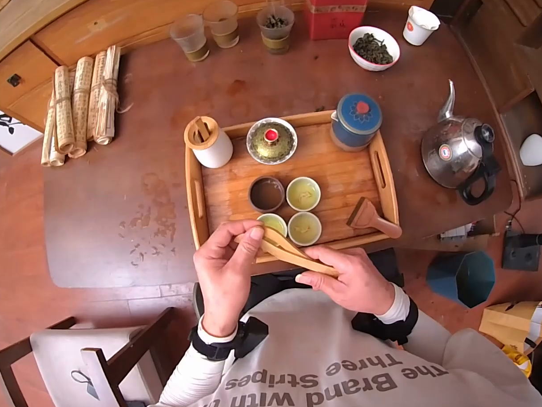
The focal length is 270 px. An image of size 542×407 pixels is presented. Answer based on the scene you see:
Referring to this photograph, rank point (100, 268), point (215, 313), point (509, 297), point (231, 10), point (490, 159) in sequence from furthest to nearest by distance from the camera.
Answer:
point (509, 297), point (100, 268), point (231, 10), point (490, 159), point (215, 313)

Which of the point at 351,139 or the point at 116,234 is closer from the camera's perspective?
the point at 351,139

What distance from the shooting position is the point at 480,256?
845 mm

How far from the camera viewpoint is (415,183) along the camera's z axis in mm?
506

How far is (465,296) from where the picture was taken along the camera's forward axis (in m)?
0.817

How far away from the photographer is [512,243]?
1.095 meters

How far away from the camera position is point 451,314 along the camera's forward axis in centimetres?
108.5

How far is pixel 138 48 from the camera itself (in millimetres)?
567

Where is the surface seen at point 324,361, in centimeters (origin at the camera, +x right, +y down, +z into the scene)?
(6.2, 18.2, 27.5)

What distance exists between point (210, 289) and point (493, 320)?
1498 mm

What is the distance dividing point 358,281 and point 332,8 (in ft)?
1.683

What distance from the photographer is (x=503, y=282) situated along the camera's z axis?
96.3 cm

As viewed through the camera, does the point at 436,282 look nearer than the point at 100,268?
No

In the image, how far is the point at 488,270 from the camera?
2.668ft

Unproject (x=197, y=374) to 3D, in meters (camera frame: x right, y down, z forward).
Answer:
(-0.100, 0.233, 0.311)

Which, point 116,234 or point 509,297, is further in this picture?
point 509,297

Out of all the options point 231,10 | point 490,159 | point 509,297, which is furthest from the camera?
point 509,297

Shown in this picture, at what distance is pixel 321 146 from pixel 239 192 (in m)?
0.177

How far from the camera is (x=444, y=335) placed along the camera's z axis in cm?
31.9

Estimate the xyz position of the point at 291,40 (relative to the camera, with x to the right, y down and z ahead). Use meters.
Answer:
(0.048, -0.381, 0.557)

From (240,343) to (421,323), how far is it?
10.40 inches

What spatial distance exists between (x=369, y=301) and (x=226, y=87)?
0.485 m

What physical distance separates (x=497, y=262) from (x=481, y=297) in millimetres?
448
